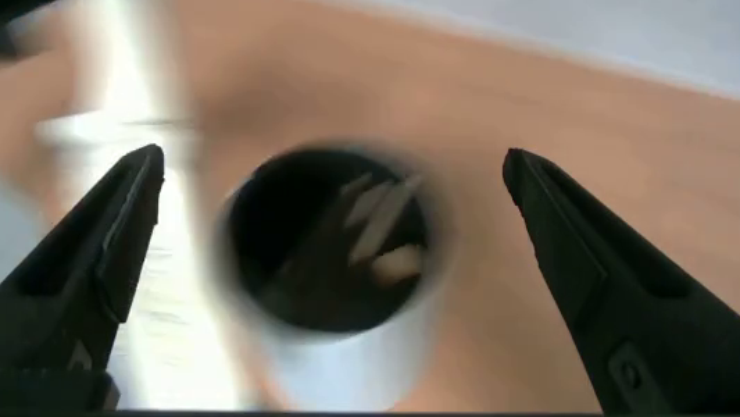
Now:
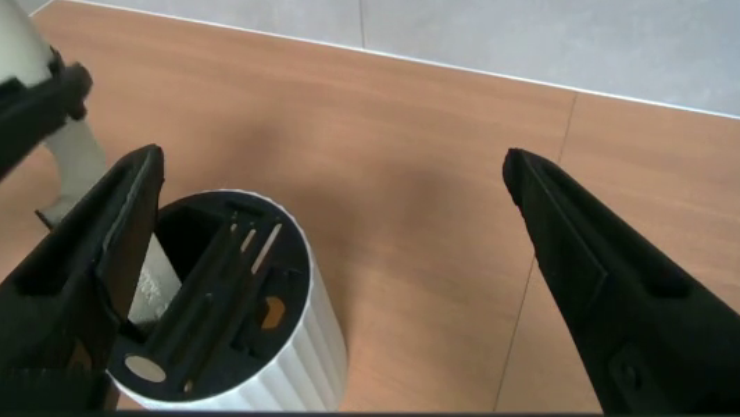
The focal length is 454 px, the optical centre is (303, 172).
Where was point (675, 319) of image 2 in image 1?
on the gripper
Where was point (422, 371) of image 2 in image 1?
[507, 353]
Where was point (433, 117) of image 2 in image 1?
[524, 102]
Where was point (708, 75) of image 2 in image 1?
out of view
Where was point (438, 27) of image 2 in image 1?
[540, 7]
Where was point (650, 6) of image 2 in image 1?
out of view
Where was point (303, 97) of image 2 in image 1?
[386, 72]
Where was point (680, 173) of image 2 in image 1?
out of view
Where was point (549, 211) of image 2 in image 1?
on the gripper
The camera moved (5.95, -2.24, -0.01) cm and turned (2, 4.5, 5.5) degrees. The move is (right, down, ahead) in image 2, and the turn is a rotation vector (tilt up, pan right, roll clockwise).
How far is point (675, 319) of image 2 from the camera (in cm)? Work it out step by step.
Same point in image 1: it moves with the camera, so can't triangulate
Estimated depth ≈ 7.4 cm
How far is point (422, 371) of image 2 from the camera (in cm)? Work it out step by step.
Same point in image 1: (507, 353)
Lens distortion: small
Without the rotation = (507, 353) rotated by (-2, -4.5, -5.5) degrees = (485, 347)
Disparity in x = 485 − 422 = 63 px
Pixels from centre = 485 − 303 = 182 px
Depth = (focal length × move right − pixels from centre × move ahead) ÷ disparity = (454 × 5.95 − 182 × (-0.01)) ÷ 63 = (2701.3 − (-1.82)) ÷ 63 = 2703.12 ÷ 63 = 42.9 cm
